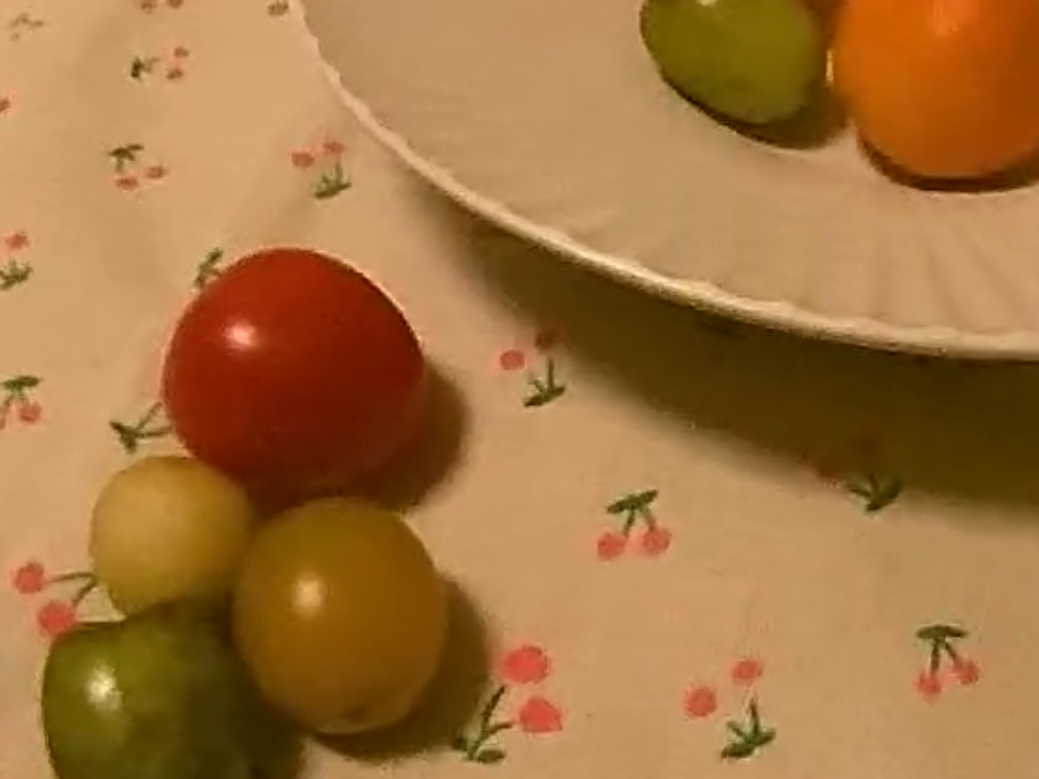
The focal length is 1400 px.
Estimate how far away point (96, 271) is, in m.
0.244
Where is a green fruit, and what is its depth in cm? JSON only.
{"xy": [141, 729], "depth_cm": 16.9}
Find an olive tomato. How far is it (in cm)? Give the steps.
Position in the image: (341, 611)
Opposite edges: (289, 510), (398, 727)
Span in the image = sqrt((398 - 289)^2 + (727 - 510)^2) = 243 px
Actual span: about 3.2 cm
Distance from the camera = focal length * actual span / span in the image = 1400 * 3.2 / 243 = 18.4 cm
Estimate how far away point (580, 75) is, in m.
0.243
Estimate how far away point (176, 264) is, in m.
0.245
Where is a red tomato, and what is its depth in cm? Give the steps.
Position in the image: (294, 374)
Opposite edges: (212, 280), (375, 480)
Span in the image = sqrt((375 - 212)^2 + (480 - 280)^2) = 258 px
Actual span: about 3.8 cm
Distance from the camera = focal length * actual span / span in the image = 1400 * 3.8 / 258 = 20.6 cm
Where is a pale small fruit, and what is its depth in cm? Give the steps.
Position in the image: (169, 533)
Opposite edges: (88, 538), (252, 531)
Span in the image = sqrt((252 - 88)^2 + (538 - 531)^2) = 164 px
Actual span: about 2.4 cm
Distance from the camera = focal length * actual span / span in the image = 1400 * 2.4 / 164 = 20.5 cm
